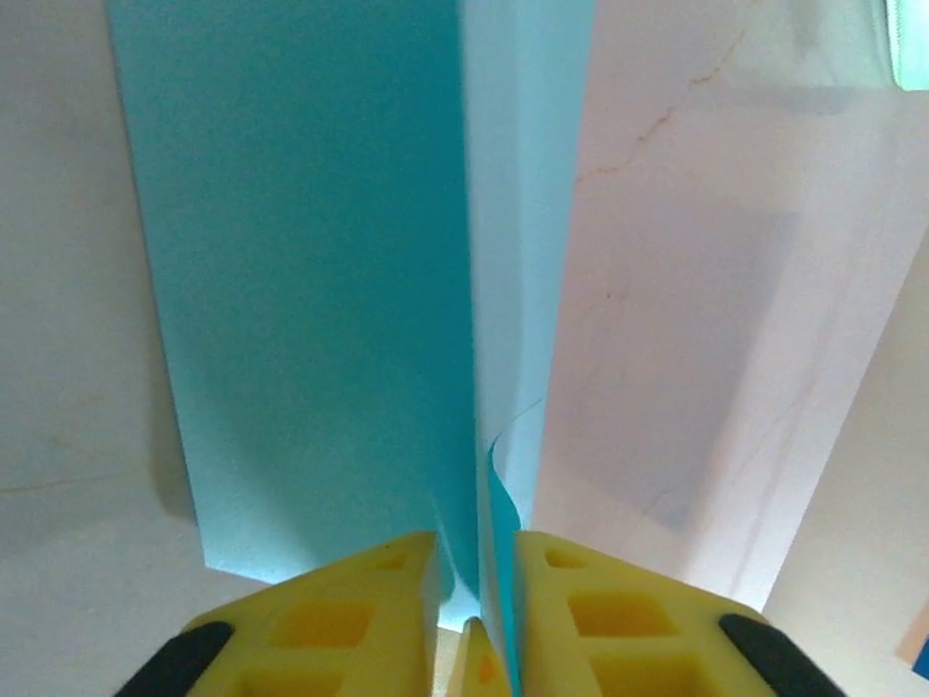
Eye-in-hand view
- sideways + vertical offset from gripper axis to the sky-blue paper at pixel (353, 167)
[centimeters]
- left: 2.1cm; up: 5.7cm
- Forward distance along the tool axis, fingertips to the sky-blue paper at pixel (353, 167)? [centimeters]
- 3.2cm
